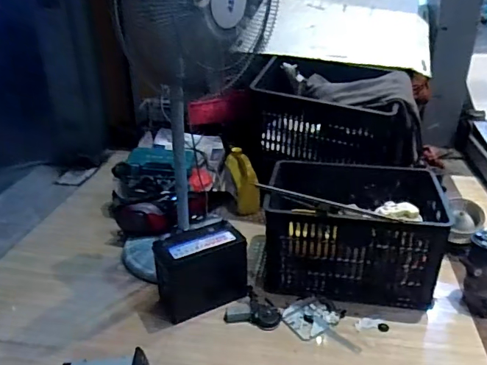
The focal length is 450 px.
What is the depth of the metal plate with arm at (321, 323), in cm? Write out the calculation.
Edges: (289, 304), (359, 353)
Real size ≈ 22.6 cm
Size in pixels = √((359 - 289)² + (353 - 304)²) = 85 px
Distance = focal length × real size / size in pixels = 450 × 22.6 / 85 = 119.6 cm
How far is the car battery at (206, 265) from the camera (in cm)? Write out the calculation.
Edges: (157, 284), (247, 259)
Real size ≈ 26.6 cm
Size in pixels = √((247 - 157)² + (284 - 259)²) = 93 px
Distance = focal length × real size / size in pixels = 450 × 26.6 / 93 = 128.7 cm
